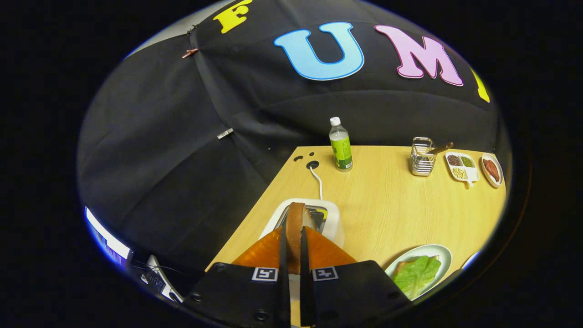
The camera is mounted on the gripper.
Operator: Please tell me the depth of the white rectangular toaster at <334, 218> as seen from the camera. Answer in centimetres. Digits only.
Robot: 22.0
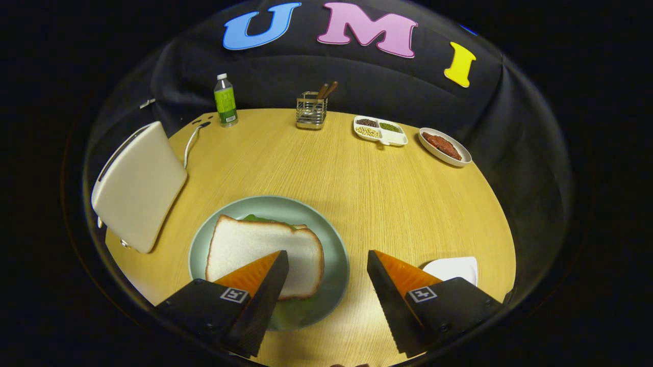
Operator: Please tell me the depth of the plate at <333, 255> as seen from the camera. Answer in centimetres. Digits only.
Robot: 19.0
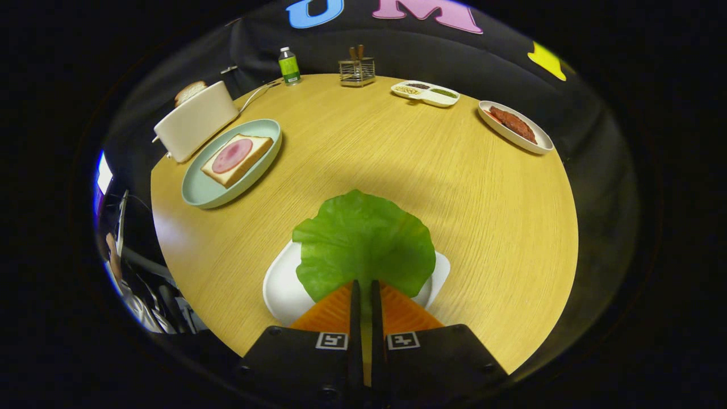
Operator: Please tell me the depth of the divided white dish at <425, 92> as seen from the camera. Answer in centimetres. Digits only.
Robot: 34.3
